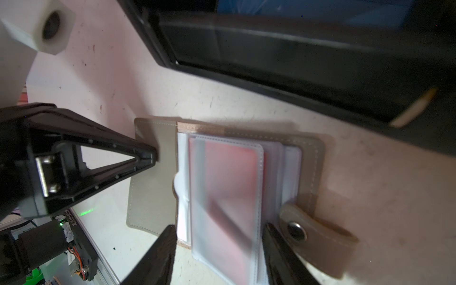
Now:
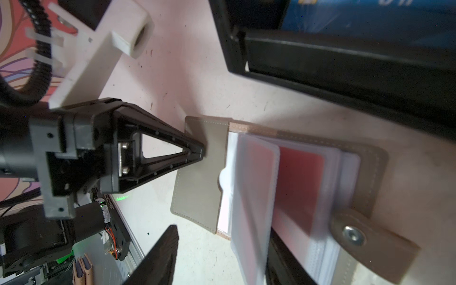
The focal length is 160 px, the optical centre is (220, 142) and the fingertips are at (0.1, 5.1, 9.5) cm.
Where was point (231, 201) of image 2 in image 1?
[187, 208]
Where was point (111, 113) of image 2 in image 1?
[18, 123]
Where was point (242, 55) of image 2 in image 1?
[162, 44]
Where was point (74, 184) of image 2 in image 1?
out of view
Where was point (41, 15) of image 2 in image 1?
out of view
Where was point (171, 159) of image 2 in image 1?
[118, 167]
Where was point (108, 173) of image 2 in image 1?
[29, 195]
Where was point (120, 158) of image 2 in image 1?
[42, 175]
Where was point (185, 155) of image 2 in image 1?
[134, 162]
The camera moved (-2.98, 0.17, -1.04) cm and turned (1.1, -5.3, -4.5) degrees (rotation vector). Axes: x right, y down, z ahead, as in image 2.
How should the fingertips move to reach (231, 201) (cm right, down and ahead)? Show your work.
In image 1: (187, 208)
Lens distortion: small
With the camera's turn undone = (187, 208) rotated by (-1.1, 5.3, 4.5) degrees = (197, 208)
Disparity in x = 197 - 231 = -34 px
Pixels from centre = 197 - 220 = -23 px
Depth = (focal length · move right - pixels from centre · move ahead) / disparity = (160 · (-2.98) - (-23) · (-1.04)) / (-34) = (-476.8 - 23.92) / (-34) = -500.72 / (-34) = 14.7 cm
Right of the camera ≈ 1.1 cm
Down from the camera ≈ 5.1 cm
From the fingertips = (right, down, depth) - fingertips = (1.1, 5.1, 14.7) - (0.1, 5.1, 9.5) = (1.0, 0.0, 5.2) cm
Is that point where the fingertips would close? no
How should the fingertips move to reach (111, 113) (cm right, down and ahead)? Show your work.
In image 1: (18, 123)
Lens distortion: small
With the camera's turn undone = (18, 123) rotated by (-1.1, 5.3, 4.5) degrees = (55, 114)
Disparity in x = 55 - 111 = -56 px
Pixels from centre = 55 - 220 = -165 px
Depth = (focal length · move right - pixels from centre · move ahead) / disparity = (160 · (-2.98) - (-165) · (-1.04)) / (-56) = (-476.8 - 171.6) / (-56) = -648.4 / (-56) = 11.6 cm
Right of the camera ≈ -7.9 cm
Down from the camera ≈ -1.9 cm
From the fingertips = (right, down, depth) - fingertips = (-7.9, -1.9, 11.6) - (0.1, 5.1, 9.5) = (-8.0, -7.0, 2.1) cm
Is that point where the fingertips would close? no
